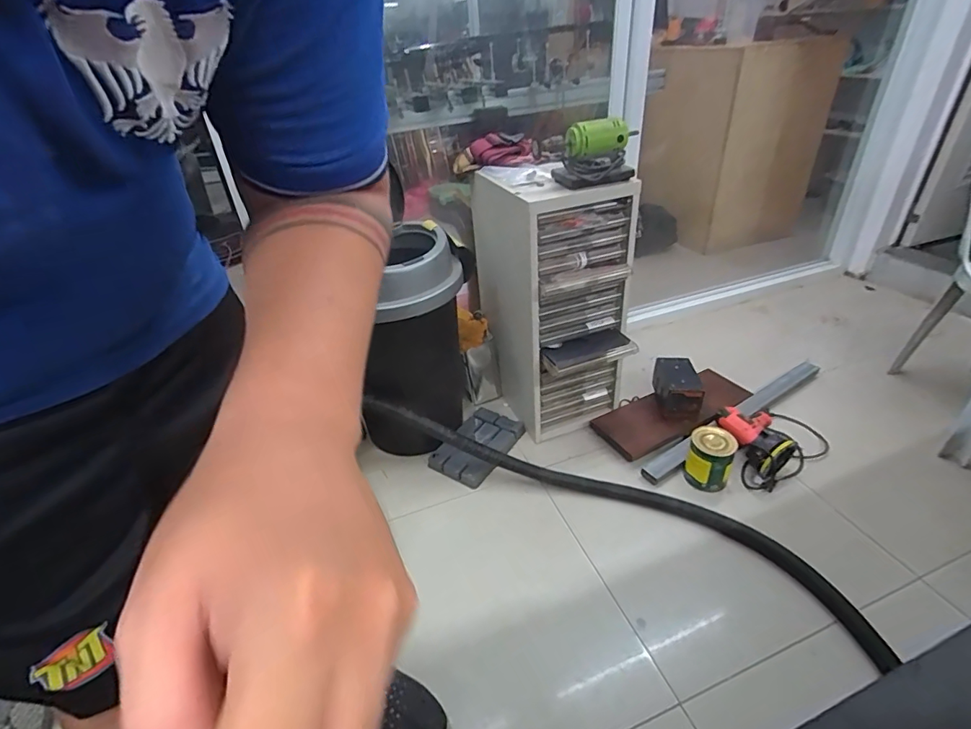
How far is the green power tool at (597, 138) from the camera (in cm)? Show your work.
Edge pixels: (564, 143), (630, 132)
Physical size across the view ≈ 14.2 cm
Apparent size = √((630 − 564)² + (143 − 132)²) = 67 px
Focal length ≈ 480 px
Distance = focal length × physical size / apparent size = 480 × 14.2 / 67 = 101.7 cm
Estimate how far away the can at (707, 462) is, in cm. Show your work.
Edge pixels: (719, 427), (699, 489)
Physical size across the view ≈ 16.9 cm
Apparent size = √((719 − 699)² + (489 − 427)²) = 65 px
Distance = focal length × physical size / apparent size = 480 × 16.9 / 65 = 124.8 cm
